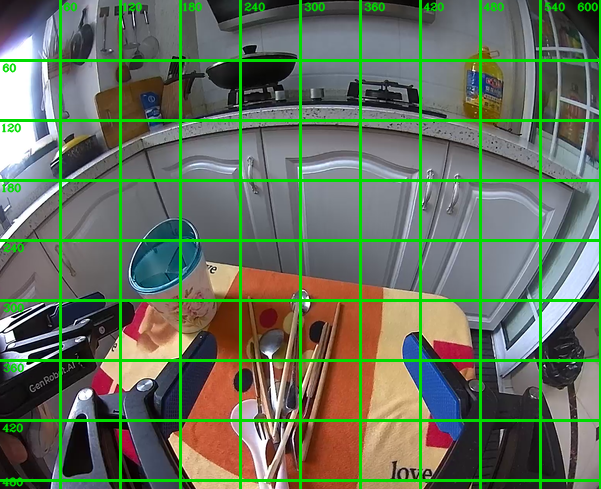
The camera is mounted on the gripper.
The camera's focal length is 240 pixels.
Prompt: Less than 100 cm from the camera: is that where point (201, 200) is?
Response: Yes.

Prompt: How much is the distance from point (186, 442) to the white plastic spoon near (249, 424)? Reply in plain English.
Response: ~9.3 cm

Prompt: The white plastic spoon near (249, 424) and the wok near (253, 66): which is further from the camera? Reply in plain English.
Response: The wok is deeper.

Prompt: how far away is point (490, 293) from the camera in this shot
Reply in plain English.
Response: Point (490, 293) sits about 62.6 cm away.

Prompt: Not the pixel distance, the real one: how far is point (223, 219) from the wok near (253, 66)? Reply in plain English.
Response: About 52.2 cm, straight-line.

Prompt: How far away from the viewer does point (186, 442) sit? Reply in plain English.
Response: I'd estimate 19.8 cm.

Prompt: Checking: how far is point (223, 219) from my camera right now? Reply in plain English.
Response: About 76.7 cm.

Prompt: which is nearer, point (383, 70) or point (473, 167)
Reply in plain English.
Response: The closer one is point (473, 167).

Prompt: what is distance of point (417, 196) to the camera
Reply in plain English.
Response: I'd say 53.4 cm.

